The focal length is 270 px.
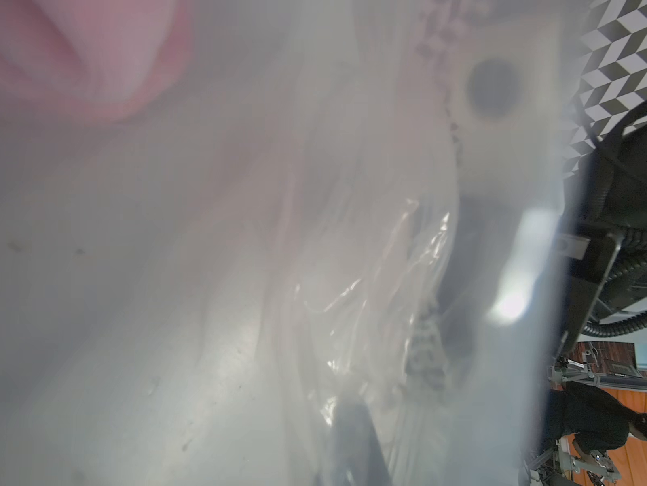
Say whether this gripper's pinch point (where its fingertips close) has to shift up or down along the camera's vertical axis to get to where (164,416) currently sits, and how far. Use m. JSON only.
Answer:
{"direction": "down", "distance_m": 0.030}

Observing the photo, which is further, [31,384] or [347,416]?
[31,384]

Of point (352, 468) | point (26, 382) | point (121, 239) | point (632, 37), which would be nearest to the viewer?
point (352, 468)

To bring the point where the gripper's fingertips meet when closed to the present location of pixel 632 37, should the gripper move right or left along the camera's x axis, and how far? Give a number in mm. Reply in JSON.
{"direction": "right", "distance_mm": 451}

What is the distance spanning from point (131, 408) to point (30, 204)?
0.302 ft

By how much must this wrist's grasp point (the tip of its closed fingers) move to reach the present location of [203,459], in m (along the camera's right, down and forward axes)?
(-0.068, 0.060, 0.055)

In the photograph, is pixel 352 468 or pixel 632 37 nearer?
pixel 352 468

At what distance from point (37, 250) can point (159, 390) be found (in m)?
0.079

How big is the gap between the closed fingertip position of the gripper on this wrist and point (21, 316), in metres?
0.119

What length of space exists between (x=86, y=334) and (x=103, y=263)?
2.9cm

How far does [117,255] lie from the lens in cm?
12.8

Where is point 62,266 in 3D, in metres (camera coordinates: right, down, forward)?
(-0.108, 0.009, 0.113)

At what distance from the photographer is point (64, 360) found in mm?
111

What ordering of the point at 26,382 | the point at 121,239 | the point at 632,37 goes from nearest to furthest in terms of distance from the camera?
the point at 26,382, the point at 121,239, the point at 632,37

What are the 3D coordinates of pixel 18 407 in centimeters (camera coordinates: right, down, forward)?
(-11.2, 5.6, 10.0)

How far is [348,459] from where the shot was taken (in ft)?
0.228

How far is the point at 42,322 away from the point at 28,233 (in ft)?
0.108

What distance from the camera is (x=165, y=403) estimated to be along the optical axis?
13.7cm

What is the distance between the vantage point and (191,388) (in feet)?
0.485

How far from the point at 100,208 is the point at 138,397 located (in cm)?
8.5

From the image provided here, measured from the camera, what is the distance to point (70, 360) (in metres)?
0.112

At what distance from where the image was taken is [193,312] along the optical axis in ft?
0.502

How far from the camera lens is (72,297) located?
0.376 ft

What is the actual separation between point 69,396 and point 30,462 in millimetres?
21

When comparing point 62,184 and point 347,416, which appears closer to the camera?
point 347,416

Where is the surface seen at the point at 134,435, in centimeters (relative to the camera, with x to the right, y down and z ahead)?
(-8.8, 8.4, 12.6)

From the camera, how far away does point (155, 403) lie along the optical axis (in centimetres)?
13.4
